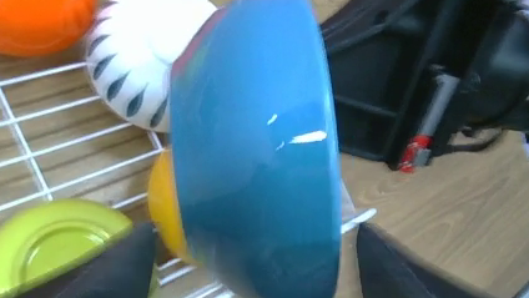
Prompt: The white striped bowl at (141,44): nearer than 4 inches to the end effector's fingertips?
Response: No

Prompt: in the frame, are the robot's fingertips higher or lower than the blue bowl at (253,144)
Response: Lower

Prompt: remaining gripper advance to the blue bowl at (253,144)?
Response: 7 millimeters

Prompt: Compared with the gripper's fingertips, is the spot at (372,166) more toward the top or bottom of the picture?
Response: Top

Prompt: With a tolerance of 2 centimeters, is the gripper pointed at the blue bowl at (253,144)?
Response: No

